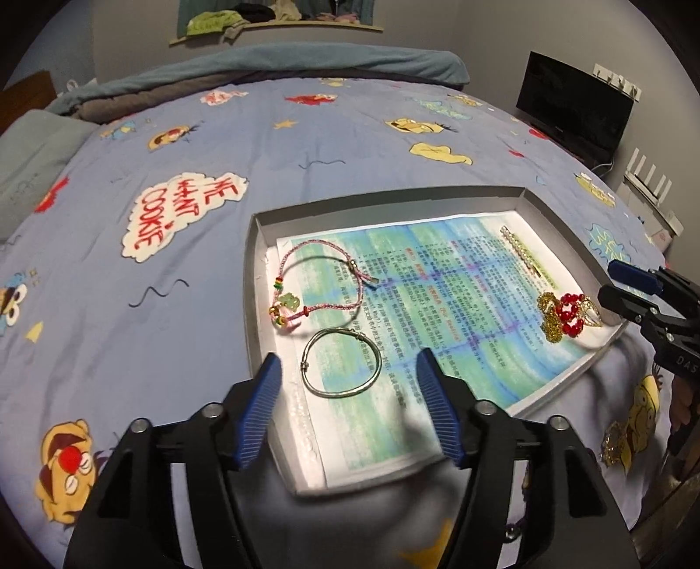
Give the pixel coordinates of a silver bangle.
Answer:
[341, 368]

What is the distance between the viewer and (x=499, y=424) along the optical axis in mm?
64

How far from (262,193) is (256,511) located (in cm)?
27.5

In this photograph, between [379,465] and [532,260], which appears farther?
[532,260]

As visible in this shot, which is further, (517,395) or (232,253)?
(232,253)

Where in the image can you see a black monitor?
(572,105)

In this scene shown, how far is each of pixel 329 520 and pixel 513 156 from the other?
59.1 centimetres

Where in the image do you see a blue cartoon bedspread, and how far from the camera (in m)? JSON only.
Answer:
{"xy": [175, 184], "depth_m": 0.271}

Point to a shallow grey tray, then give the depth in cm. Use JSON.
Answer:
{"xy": [258, 280], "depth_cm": 17.6}

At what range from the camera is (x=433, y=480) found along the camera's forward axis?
4.48 inches

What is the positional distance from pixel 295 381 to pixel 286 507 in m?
0.075

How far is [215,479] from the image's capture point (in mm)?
47

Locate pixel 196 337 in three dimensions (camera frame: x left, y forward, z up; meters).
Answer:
(0.104, 0.160, -0.033)

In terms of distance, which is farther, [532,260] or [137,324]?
[532,260]

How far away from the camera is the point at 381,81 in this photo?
78.6 cm

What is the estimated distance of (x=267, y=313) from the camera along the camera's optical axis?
17.0 centimetres

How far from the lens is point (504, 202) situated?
25.9 cm

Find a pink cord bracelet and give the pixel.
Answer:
(316, 286)

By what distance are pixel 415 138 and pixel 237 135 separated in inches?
11.86

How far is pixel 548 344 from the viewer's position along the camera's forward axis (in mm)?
166

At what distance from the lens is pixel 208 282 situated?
0.617 feet

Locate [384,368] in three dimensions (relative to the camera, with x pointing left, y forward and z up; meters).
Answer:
(-0.021, 0.156, -0.047)
